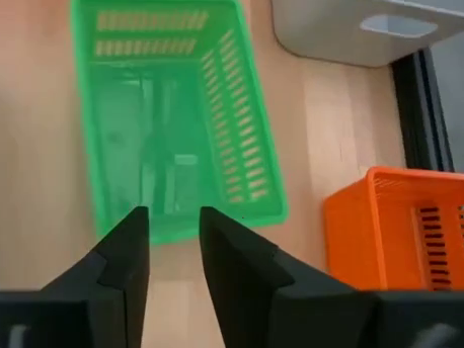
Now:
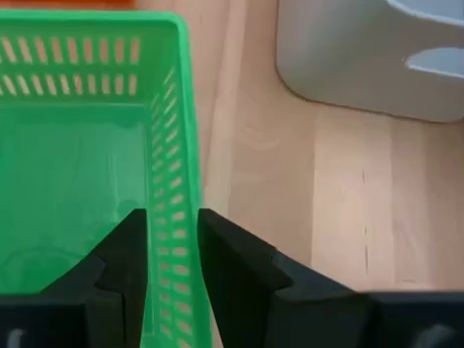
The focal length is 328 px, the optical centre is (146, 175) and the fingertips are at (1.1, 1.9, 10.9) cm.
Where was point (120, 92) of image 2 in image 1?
[180, 51]
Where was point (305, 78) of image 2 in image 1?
[296, 39]
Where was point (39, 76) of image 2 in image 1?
[132, 41]
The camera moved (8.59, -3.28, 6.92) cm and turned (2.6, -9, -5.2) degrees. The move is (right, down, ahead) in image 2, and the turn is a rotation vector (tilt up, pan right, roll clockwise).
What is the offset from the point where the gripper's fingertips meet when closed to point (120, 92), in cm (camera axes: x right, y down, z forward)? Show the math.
Same point in image 1: (180, 51)
Lens distortion: small
Corrected for the turn = (180, 51) rotated by (-2.6, 9, 5.2) degrees = (243, 70)
Shift in x = 243 - 120 = 123 px
Pixels from centre = 243 - 146 = 97 px
Depth = (focal length * move right - pixels from centre * move ahead) / shift = (328 * 8.59 - 97 * 6.92) / 123 = (2817.52 - 671.24) / 123 = 2146.28 / 123 = 17.4 cm
Right of the camera = (x - centre x) * depth / focal length = (120 - 146) * 17.4 / 328 = -1.4 cm
Down from the camera = (y - centre y) * depth / focal length = (92 - 175) * 17.4 / 328 = -4.4 cm
From the fingertips = (right, down, depth) - fingertips = (-1.4, -4.4, 17.4) - (1.1, 1.9, 10.9) = (-2.5, -6.3, 6.5) cm
Between the fingers? no
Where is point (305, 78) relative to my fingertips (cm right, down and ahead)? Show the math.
Same point in image 1: (296, 39)
Lens distortion: small
Corrected for the turn = (296, 39) rotated by (-2.6, 9, 5.2) degrees = (373, 62)
Shift in x = 373 - 305 = 68 px
Pixels from centre = 373 - 146 = 227 px
Depth = (focal length * move right - pixels from centre * move ahead) / shift = (328 * 8.59 - 227 * 6.92) / 68 = (2817.52 - 1570.84) / 68 = 1246.68 / 68 = 18.3 cm
Right of the camera = (x - centre x) * depth / focal length = (305 - 146) * 18.3 / 328 = 8.9 cm
Down from the camera = (y - centre y) * depth / focal length = (78 - 175) * 18.3 / 328 = -5.4 cm
From the fingertips = (right, down, depth) - fingertips = (8.9, -5.4, 18.3) - (1.1, 1.9, 10.9) = (7.8, -7.3, 7.4) cm
Between the fingers? no
